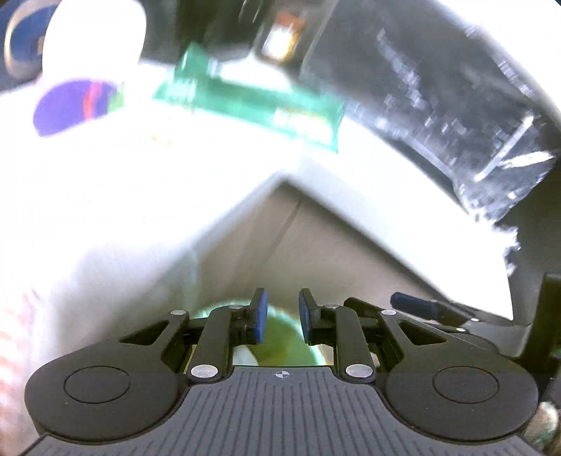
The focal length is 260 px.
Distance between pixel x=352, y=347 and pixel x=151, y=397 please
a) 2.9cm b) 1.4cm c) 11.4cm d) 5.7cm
d) 5.7cm
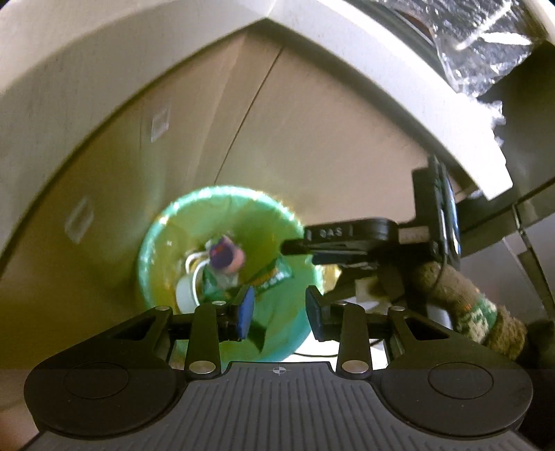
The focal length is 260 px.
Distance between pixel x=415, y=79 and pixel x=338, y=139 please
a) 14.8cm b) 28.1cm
a) 14.8cm
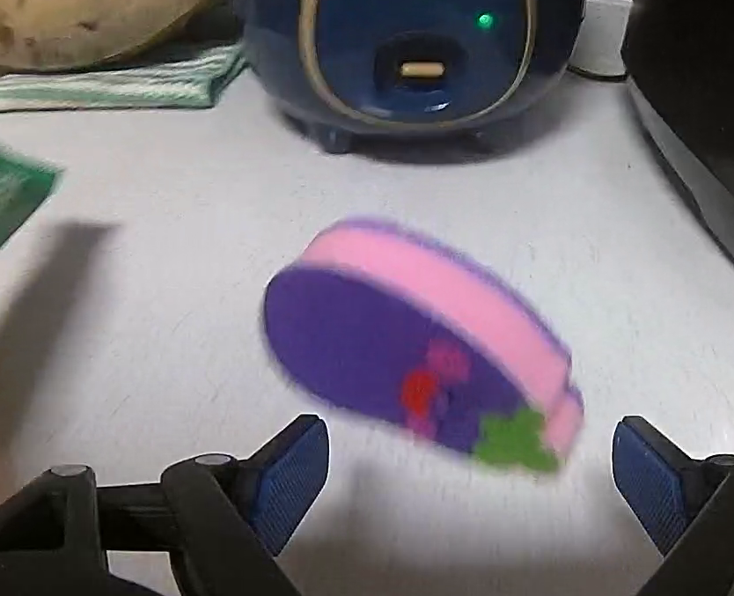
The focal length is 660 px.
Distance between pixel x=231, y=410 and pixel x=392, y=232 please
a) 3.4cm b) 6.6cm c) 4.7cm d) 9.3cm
d) 9.3cm
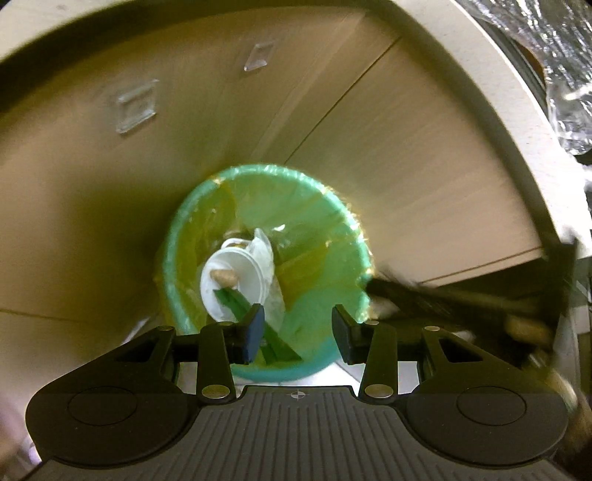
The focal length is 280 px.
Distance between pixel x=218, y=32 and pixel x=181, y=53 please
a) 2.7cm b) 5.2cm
a) 2.7cm
